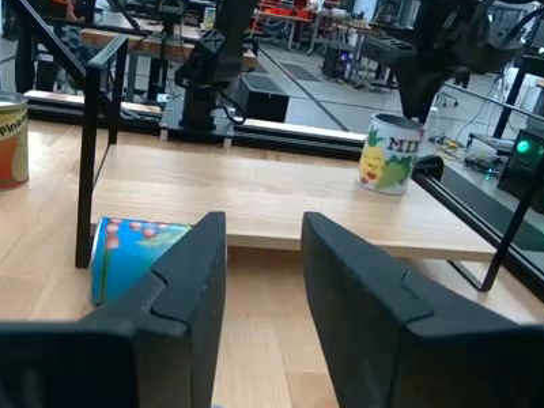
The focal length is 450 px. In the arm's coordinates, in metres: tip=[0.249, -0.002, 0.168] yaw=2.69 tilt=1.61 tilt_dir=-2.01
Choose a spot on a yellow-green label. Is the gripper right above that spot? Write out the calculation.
Yellow-green label: at (392, 153)
Where the gripper would land: below the image
Error right in the image ≈ 0.190 m
Error up in the image ≈ 0.400 m
Image right, in the arm's axes = (cos(yaw), sin(yaw)) = (cos(2.69), sin(2.69)) = (-0.900, 0.436)
Image up, in the arm's axes = (-sin(yaw), cos(yaw)) = (-0.436, -0.900)
Move = error right × image right + error up × image up = 0.190 × (-0.900, 0.436) + 0.400 × (-0.436, -0.900) = (-0.345, -0.277) m
New position = tip + move = (0.249, -0.002) + (-0.345, -0.277) = (-0.096, -0.279) m
Length of the move = √((-0.345)² + (-0.277)²) = 0.442 m
Lined up (within 0.02 m)? 0.442 ≥ 0.02, so no
